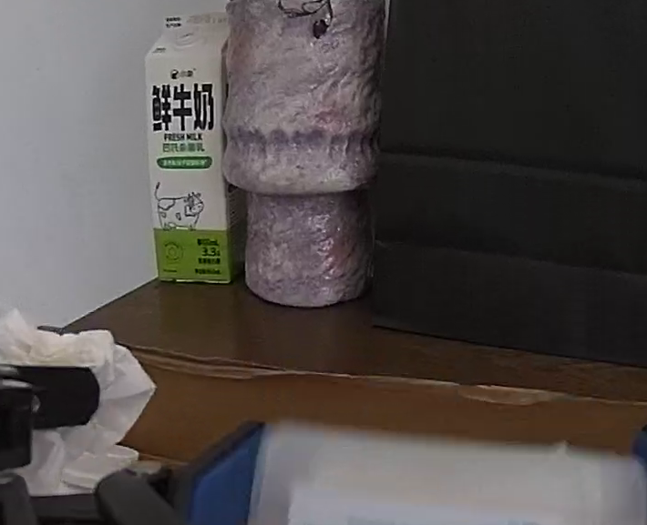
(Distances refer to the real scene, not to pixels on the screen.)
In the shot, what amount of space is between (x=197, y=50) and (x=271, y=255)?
0.18 meters

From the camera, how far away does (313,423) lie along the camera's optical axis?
28.1 cm

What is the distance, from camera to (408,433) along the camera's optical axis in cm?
27.0

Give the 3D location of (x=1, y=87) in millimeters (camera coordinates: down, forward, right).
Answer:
(-226, 807, -435)

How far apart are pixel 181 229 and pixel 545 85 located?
0.33 meters

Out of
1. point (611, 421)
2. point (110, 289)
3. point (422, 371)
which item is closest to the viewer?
point (611, 421)

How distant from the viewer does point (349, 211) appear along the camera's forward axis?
0.53m

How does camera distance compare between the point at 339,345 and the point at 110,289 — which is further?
the point at 110,289

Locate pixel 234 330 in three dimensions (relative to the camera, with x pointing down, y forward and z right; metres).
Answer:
(0.051, 0.509, -0.068)

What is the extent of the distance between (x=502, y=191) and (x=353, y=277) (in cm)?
15.5

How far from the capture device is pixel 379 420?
10.82 inches

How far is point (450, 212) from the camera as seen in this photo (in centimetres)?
45.8

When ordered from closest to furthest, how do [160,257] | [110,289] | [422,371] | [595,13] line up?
[595,13], [422,371], [160,257], [110,289]

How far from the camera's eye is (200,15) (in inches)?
22.07

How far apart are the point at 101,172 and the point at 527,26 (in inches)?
20.57

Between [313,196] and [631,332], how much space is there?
25.1cm

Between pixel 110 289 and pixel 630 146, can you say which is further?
pixel 110 289

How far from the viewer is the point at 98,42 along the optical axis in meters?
0.71

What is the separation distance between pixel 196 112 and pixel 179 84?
0.093 ft

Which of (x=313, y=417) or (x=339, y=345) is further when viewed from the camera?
(x=339, y=345)

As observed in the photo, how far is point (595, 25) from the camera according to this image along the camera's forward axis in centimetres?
38.5

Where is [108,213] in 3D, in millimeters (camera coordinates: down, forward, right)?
(-57, 766, -253)

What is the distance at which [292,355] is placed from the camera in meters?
0.47
